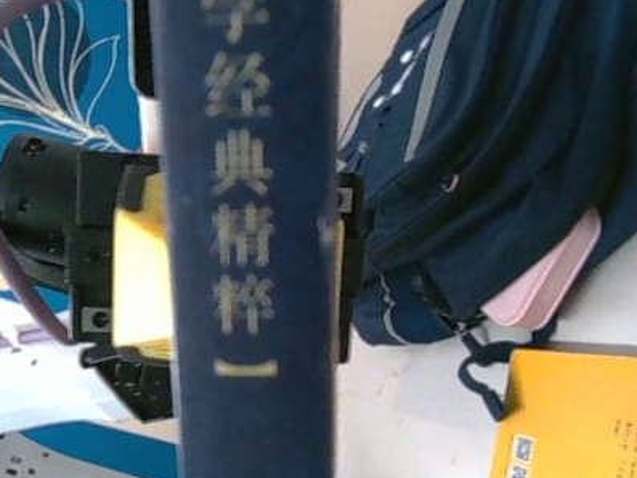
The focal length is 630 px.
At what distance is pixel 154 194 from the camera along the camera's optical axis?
16.7cm

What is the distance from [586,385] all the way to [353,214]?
0.20 m

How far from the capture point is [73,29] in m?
0.79

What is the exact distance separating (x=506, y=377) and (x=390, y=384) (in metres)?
0.20

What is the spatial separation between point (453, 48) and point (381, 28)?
1.664 feet

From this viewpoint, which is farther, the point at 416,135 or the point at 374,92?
the point at 374,92

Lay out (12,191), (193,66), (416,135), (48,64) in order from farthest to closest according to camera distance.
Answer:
(48,64) > (416,135) > (12,191) > (193,66)

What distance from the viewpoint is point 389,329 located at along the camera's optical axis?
576mm

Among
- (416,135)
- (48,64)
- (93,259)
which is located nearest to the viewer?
(93,259)

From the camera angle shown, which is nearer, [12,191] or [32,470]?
[12,191]

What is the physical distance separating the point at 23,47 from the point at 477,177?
2.106 ft

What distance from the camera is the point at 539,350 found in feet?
1.32

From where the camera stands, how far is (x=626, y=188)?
36.7 centimetres

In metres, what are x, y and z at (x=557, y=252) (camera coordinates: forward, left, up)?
(0.378, -0.138, -0.009)

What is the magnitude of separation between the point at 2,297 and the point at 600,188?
68.6 centimetres

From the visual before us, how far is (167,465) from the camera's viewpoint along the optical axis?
2.633 ft

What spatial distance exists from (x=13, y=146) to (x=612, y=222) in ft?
1.05

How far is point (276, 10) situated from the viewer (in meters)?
0.04

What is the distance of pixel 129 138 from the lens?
0.81 metres

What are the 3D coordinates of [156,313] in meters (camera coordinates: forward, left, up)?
(0.137, 0.036, -0.017)

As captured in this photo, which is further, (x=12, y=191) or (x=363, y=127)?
(x=363, y=127)

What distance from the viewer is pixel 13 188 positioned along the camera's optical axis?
10.16 inches

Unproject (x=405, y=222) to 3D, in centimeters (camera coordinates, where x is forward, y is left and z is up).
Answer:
(43.9, -5.8, 1.1)
